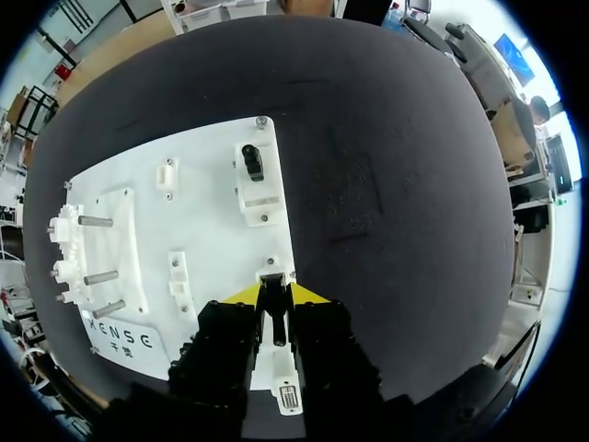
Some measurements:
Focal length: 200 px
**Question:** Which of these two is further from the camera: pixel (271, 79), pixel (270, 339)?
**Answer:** The farther one is pixel (271, 79).

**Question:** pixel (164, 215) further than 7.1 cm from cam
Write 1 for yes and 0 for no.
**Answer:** 1

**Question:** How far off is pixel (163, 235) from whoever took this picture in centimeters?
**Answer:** About 14 cm from the camera.

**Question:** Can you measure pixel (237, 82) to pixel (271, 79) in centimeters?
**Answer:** 3 cm or so.

